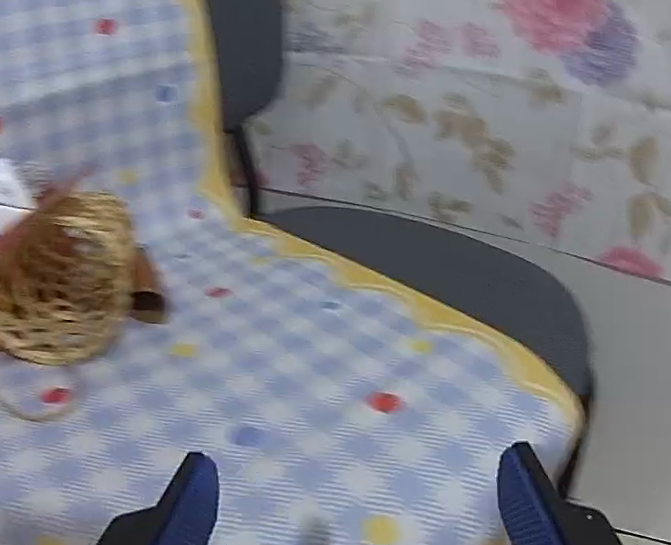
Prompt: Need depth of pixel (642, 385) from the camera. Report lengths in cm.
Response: Somewhere near 60.8 centimeters.

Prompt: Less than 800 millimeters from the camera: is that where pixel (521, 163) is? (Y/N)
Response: Y

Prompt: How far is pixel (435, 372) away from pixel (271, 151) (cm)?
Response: Best guess: 49.5 centimeters.

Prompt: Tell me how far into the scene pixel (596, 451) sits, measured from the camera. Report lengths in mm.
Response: Estimated at 673 millimeters.

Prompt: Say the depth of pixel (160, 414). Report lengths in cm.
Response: 26.7 centimeters.

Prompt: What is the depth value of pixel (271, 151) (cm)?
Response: It's roughly 72.6 centimeters from the lens.

